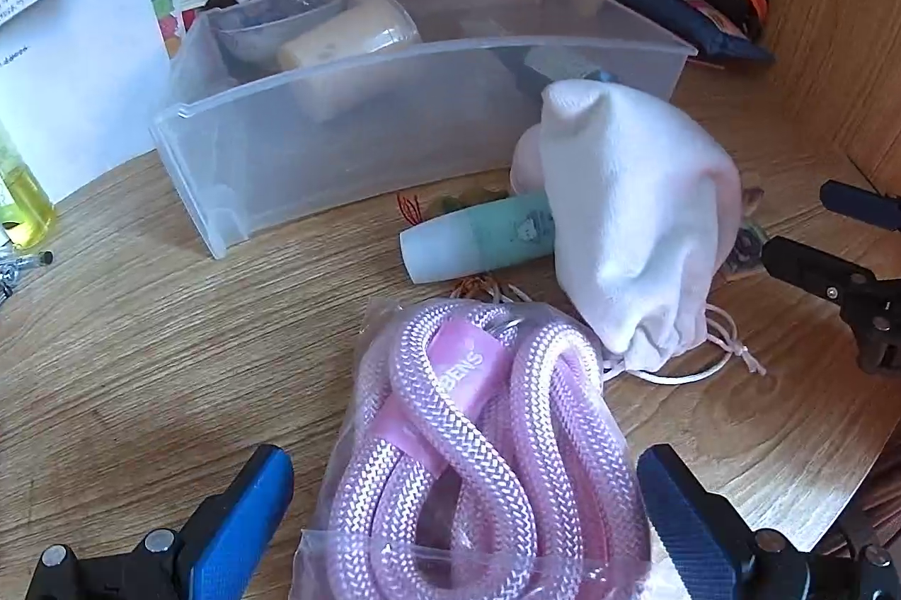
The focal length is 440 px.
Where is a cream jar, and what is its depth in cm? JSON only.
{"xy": [344, 44], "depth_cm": 18.1}
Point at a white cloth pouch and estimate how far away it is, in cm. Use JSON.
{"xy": [643, 223], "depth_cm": 11.3}
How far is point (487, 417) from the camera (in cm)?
11.4
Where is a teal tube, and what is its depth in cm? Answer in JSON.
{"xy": [480, 235], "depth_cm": 15.6}
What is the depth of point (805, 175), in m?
0.247
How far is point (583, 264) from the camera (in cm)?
12.3
